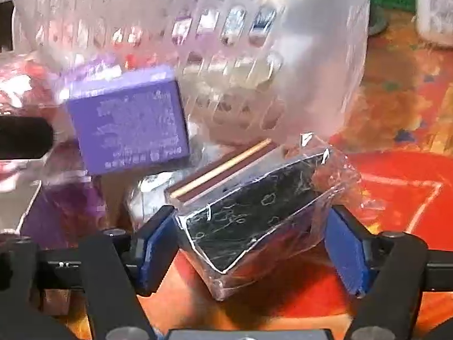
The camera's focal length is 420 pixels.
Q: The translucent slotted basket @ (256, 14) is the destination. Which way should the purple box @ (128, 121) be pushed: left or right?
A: Right
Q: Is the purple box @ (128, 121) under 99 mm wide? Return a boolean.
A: True
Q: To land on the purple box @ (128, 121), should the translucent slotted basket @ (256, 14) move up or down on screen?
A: Down
